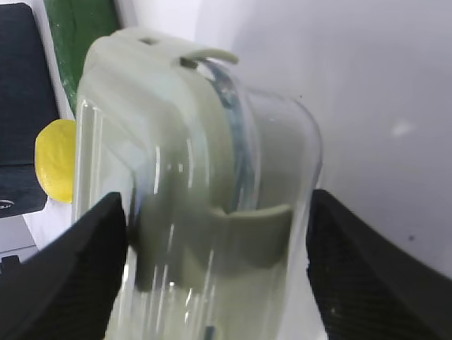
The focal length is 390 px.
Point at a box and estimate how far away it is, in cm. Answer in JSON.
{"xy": [216, 205], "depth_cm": 8.8}
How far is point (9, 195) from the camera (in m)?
0.406
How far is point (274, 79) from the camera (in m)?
0.152
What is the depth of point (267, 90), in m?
0.155
